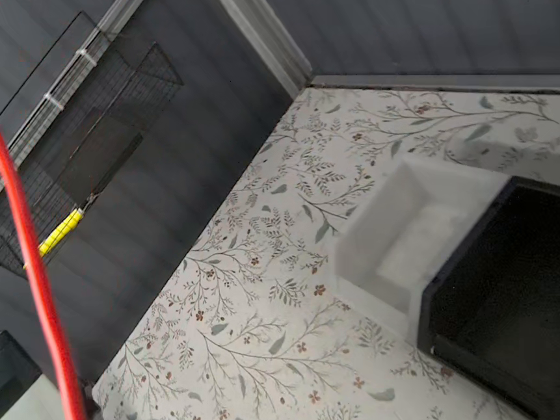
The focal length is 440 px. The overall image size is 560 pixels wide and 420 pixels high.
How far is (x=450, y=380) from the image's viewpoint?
53.4 centimetres

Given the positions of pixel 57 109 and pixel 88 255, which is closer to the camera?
pixel 57 109

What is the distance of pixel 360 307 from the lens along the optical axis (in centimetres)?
58.1

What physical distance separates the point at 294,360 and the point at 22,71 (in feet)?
1.870

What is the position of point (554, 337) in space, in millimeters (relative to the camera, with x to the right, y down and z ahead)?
(231, 108, 514)

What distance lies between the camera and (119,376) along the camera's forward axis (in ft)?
2.495

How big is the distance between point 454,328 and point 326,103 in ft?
1.504

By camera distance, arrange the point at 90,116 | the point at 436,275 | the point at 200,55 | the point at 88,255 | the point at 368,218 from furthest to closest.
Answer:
the point at 200,55, the point at 88,255, the point at 90,116, the point at 368,218, the point at 436,275

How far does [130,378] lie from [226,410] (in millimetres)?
218

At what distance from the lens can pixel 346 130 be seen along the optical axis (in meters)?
0.814

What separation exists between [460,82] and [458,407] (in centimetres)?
43.0

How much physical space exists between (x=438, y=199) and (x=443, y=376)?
0.669 ft

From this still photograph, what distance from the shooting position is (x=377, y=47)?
0.822 m

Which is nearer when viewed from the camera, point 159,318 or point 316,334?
point 316,334

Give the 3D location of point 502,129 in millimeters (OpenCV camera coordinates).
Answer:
(254, -95, 670)

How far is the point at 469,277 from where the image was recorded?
1.734 ft

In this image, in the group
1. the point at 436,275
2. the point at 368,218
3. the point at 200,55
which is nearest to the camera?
the point at 436,275

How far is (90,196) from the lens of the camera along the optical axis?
58.8 centimetres

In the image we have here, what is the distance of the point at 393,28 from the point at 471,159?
0.232 meters

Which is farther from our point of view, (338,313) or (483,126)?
(483,126)

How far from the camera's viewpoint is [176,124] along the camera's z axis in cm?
82.2

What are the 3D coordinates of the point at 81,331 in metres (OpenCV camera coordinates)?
(-0.380, 0.226, 0.791)

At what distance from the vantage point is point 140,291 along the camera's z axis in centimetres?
85.9
